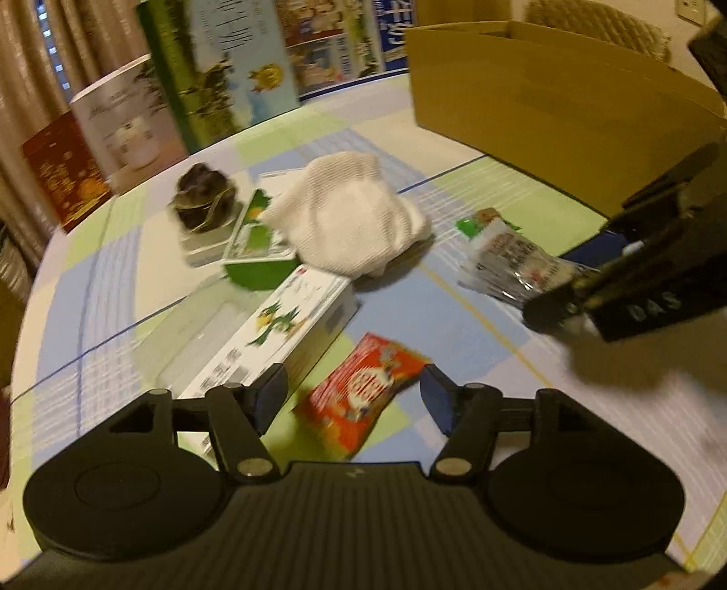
The camera sees the spot at <95, 489> at a depth of 41 millimeters.
The spot at <347, 432> appears at a camera distance of 150 millimeters.
Given the spot at <92, 219> and the spot at <260, 349>, the farther one from the lens is the spot at <92, 219>.
The camera sees the spot at <338, 129> at a depth of 410 millimeters.
The spot at <544, 218> sits 241 millimeters from the camera.
